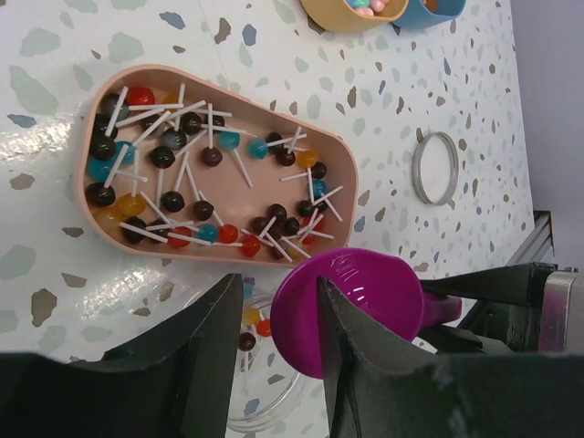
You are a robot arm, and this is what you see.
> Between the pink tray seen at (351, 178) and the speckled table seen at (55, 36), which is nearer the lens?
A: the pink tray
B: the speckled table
B
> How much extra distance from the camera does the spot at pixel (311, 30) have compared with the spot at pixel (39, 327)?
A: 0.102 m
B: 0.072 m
A
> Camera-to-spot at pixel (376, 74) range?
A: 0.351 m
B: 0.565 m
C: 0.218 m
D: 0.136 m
A
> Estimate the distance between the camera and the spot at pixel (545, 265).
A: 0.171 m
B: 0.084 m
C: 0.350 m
A
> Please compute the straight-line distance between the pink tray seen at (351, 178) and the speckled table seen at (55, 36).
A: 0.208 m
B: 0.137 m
A
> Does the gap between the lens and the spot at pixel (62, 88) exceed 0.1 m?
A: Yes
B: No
A
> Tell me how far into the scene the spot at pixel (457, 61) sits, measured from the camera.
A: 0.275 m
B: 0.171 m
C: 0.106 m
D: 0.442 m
D
